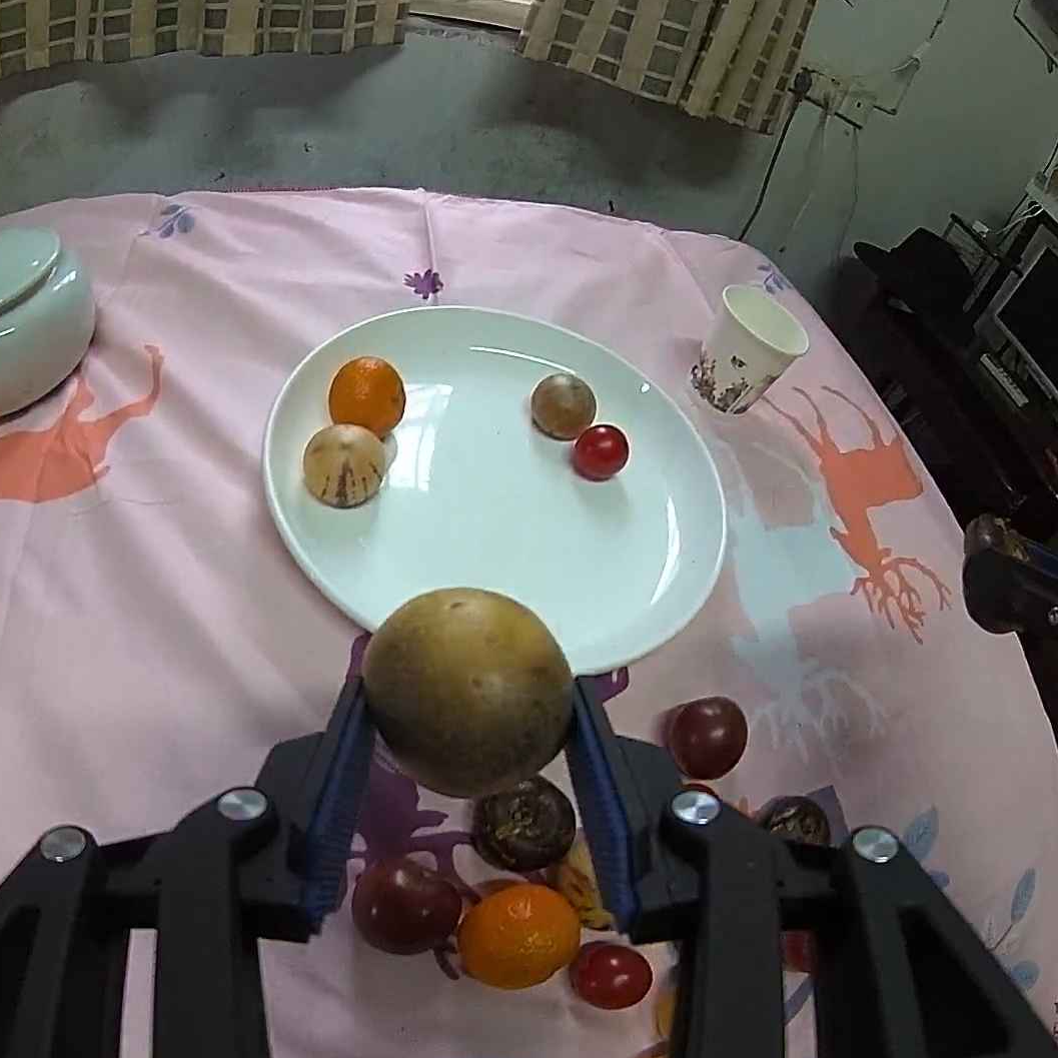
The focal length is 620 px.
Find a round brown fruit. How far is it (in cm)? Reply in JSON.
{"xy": [468, 682], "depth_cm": 10.4}
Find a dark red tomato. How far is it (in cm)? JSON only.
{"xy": [608, 975], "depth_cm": 19.6}
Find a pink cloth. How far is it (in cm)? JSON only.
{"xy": [129, 637], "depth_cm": 25.5}
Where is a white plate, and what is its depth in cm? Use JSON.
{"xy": [479, 500], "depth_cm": 33.8}
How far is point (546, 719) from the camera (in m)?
0.107
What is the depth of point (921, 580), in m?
0.367
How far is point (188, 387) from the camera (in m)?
0.340
